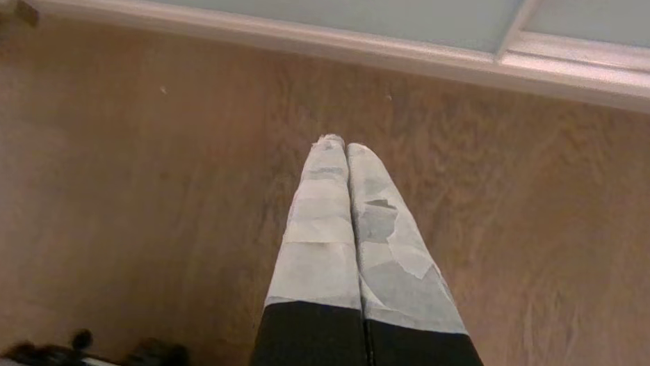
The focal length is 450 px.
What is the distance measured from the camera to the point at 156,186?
80.0 cm

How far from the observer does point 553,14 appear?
51.9cm

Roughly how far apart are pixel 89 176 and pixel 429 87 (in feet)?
2.116

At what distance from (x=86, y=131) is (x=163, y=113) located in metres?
0.160

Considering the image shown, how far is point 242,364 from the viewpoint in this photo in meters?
0.734

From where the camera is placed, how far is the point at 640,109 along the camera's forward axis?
0.685 m

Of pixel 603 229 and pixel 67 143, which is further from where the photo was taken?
pixel 67 143

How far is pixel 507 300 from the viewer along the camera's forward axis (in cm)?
70.6

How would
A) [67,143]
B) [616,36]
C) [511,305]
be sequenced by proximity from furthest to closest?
[67,143] > [511,305] > [616,36]

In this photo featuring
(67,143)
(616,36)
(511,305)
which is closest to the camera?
(616,36)

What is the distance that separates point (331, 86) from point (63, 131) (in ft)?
1.733

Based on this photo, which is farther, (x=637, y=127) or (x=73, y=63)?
(x=73, y=63)

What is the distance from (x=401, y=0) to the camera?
1.859ft

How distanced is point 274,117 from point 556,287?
21.00 inches

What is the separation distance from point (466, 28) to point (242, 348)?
1.960ft

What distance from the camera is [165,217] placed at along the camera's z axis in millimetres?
789

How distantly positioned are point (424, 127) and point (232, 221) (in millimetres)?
367

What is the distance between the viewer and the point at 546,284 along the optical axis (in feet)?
2.307

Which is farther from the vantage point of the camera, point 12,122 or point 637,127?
point 12,122

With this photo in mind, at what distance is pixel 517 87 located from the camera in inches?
28.08

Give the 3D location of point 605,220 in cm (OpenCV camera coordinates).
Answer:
(43.2, 5.8, 70.6)

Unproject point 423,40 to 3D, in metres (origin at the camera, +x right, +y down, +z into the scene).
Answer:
(0.141, -0.208, 0.653)

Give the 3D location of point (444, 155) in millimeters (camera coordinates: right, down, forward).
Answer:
(196, -45, 749)
